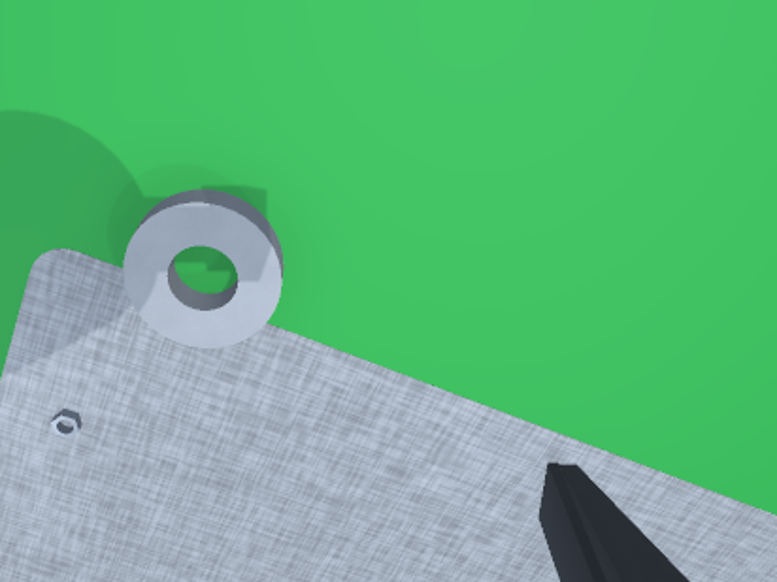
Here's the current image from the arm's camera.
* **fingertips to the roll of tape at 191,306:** 25 centimetres
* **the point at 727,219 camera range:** 38 centimetres
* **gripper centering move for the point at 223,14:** left: 3 centimetres / up: 5 centimetres
